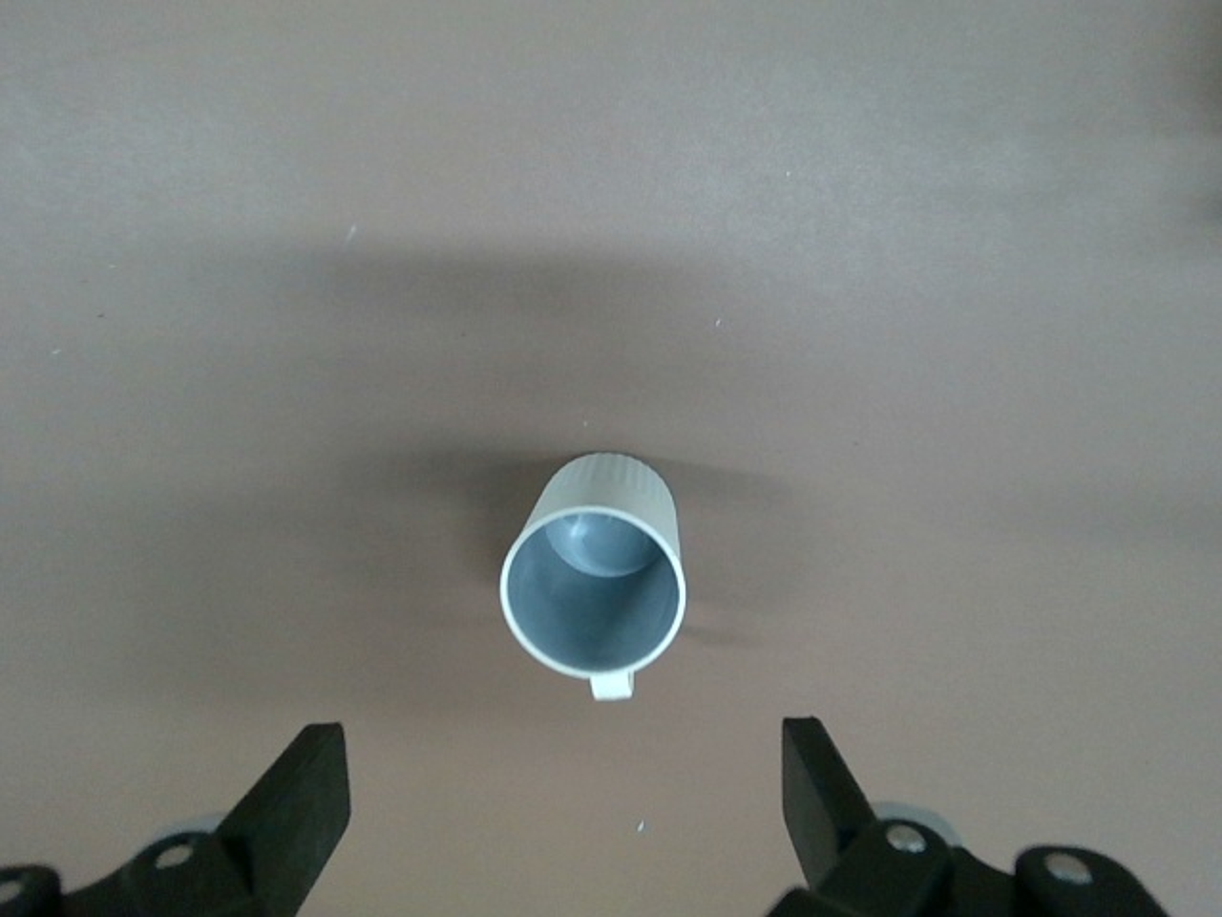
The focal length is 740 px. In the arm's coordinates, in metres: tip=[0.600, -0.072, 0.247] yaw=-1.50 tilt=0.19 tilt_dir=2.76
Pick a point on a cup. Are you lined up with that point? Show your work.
Cup: at (592, 574)
Where the gripper would land: (628, 441)
Offset right in the picture: about -0.022 m
Offset up in the picture: about -0.080 m
Picture right, in the arm's axes = (cos(yaw), sin(yaw)) = (cos(-1.50), sin(-1.50)) = (0.071, -0.997)
Picture up, in the arm's axes = (-sin(yaw), cos(yaw)) = (0.997, 0.071)
Move = offset right * picture right + offset up * picture up = -0.022 * (0.071, -0.997) + (-0.080) * (0.997, 0.071) = (-0.081, 0.016) m
Goal = tip + move = (0.600, -0.072) + (-0.081, 0.016) = (0.519, -0.056) m
Length of the move = sqrt((-0.081)^2 + 0.016^2) = 0.083 m
Lined up (within 0.02 m)? 0.083 >= 0.02, so no
